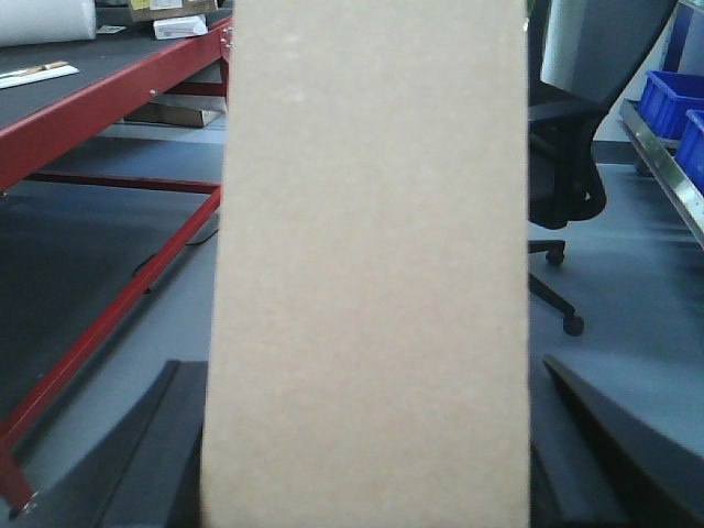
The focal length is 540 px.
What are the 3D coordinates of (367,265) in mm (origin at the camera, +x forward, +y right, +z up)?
(78, 2, -3)

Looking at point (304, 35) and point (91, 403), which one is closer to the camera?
point (304, 35)

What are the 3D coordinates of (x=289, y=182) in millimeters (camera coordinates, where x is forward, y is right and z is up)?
(80, -9, 9)

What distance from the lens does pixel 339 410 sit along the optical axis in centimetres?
7.7

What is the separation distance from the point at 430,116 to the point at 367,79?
0.036 feet

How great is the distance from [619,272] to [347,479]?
2.070 meters

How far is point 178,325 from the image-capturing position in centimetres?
171.3

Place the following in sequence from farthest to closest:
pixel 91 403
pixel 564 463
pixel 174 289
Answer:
pixel 174 289, pixel 91 403, pixel 564 463

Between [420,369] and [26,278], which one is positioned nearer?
[420,369]

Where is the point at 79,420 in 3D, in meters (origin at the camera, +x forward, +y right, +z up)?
(1.389, -0.687, -0.442)

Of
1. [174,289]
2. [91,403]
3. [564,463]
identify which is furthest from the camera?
[174,289]

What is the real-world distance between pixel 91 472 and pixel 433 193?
59 millimetres

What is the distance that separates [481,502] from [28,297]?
2047mm

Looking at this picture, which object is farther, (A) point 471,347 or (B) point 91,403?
(B) point 91,403

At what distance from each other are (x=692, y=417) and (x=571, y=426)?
5.131 feet

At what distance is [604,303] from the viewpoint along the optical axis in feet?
5.802

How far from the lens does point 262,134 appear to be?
0.081 metres

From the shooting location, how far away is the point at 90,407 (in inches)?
56.23

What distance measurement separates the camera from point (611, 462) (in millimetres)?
74

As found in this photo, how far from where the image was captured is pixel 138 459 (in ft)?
0.236

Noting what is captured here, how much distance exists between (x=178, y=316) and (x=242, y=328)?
176.7 cm

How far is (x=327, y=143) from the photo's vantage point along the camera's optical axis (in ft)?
0.264

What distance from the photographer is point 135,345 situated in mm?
1635
